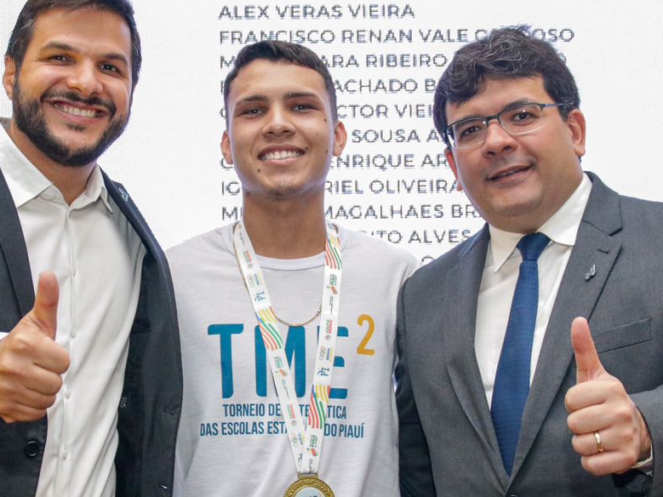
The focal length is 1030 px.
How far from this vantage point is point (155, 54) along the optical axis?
136 inches

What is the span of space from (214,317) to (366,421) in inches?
16.2

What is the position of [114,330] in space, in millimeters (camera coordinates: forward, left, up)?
(2044, 437, -165)

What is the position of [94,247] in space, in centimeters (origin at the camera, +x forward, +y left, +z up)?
(209, 49, 0)

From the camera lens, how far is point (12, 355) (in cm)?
140

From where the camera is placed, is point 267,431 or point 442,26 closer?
point 267,431

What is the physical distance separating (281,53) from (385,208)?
109cm

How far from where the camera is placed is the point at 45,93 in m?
2.05

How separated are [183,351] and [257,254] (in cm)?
30

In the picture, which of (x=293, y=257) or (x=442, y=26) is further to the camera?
(x=442, y=26)

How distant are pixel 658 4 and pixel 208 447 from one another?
2.24m

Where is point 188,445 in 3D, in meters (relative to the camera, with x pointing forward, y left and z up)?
(2.22, 0.31, -0.43)

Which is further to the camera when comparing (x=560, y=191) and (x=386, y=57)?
(x=386, y=57)

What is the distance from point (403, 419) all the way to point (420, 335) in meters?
0.23

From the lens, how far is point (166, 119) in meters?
3.43

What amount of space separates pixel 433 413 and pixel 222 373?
0.50 m

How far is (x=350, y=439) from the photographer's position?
222cm

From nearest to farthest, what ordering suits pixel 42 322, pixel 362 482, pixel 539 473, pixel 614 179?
1. pixel 42 322
2. pixel 539 473
3. pixel 362 482
4. pixel 614 179

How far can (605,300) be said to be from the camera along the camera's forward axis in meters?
1.90

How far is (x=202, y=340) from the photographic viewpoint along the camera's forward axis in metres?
2.28

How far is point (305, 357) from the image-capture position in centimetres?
228

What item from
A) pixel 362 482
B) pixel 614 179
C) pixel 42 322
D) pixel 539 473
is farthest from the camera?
pixel 614 179

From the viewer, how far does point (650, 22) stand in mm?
3494
